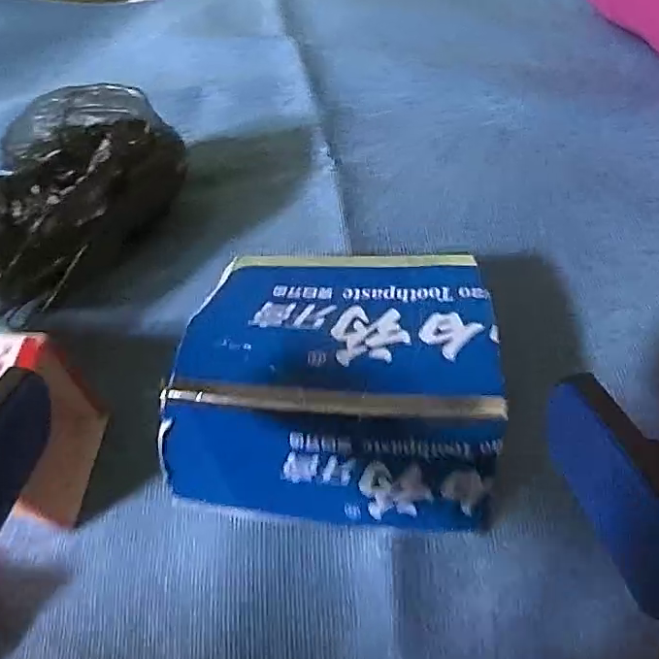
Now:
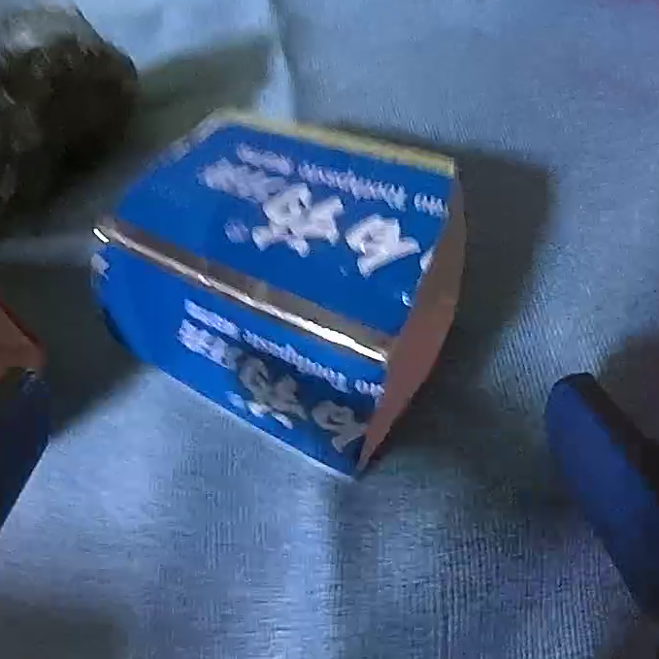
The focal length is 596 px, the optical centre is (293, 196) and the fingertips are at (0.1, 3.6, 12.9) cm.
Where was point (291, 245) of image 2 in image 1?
[373, 355]
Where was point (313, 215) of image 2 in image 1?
[379, 327]
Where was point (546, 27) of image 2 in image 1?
[566, 128]
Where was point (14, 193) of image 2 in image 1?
[75, 265]
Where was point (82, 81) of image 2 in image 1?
[145, 163]
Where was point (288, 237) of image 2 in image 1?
[367, 349]
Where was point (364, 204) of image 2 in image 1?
[418, 306]
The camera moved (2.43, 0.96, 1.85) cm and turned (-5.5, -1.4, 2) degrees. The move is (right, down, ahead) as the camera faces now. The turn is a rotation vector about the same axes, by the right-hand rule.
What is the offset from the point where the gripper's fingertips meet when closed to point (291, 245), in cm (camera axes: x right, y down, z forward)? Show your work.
Same point in image 1: (373, 355)
Lens distortion: small
With the camera's turn undone = (373, 355) rotated by (5.5, 1.4, -2) degrees = (391, 292)
Parallax in x = 391 − 291 = 100 px
Pixels from centre = 391 − 293 = 98 px
Depth = (focal length × move right − pixels from centre × move ahead) / parallax = (596 × 2.43 − 98 × 1.85) / 100 = (1448.28 − 181.3) / 100 = 1266.98 / 100 = 12.7 cm
Right of the camera = (x − centre x) × depth / focal length = (291 − 293) × 12.7 / 596 = 0.0 cm
Down from the camera = (y − centre y) × depth / focal length = (245 − 196) × 12.7 / 596 = 1.0 cm
Offset = (right, down, depth) − fingertips = (0.0, 1.0, 12.7) − (0.1, 3.6, 12.9) = (-0.1, -2.6, -0.2) cm
Is that point where the fingertips would close? no
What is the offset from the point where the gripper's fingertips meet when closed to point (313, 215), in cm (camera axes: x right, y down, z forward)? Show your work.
Same point in image 1: (379, 327)
Lens distortion: small
With the camera's turn undone = (379, 327) rotated by (5.5, 1.4, -2) degrees = (396, 265)
Parallax in x = 396 − 313 = 83 px
Pixels from centre = 396 − 293 = 103 px
Depth = (focal length × move right − pixels from centre × move ahead) / parallax = (596 × 2.43 − 103 × 1.85) / 83 = (1448.28 − 190.55) / 83 = 1257.73 / 83 = 15.2 cm
Right of the camera = (x − centre x) × depth / focal length = (313 − 293) × 15.2 / 596 = 0.5 cm
Down from the camera = (y − centre y) × depth / focal length = (215 − 196) × 15.2 / 596 = 0.5 cm
Offset = (right, down, depth) − fingertips = (0.5, 0.5, 15.2) − (0.1, 3.6, 12.9) = (0.4, -3.1, 2.3) cm
Is that point where the fingertips would close? no
